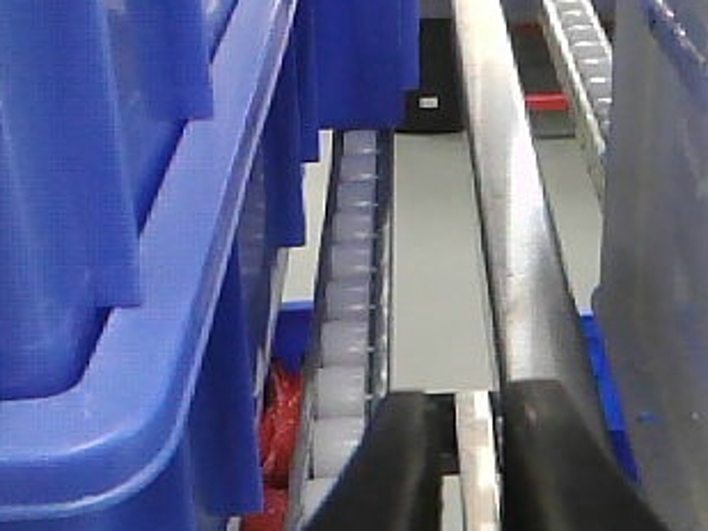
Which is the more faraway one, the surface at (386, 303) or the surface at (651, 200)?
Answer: the surface at (386, 303)
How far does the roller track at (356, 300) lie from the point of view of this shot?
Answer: approximately 547 mm
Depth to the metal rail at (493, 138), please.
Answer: approximately 624 mm
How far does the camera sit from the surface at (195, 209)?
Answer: approximately 293 mm
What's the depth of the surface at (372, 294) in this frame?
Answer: approximately 560 mm
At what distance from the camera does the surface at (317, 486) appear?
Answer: approximately 437 mm
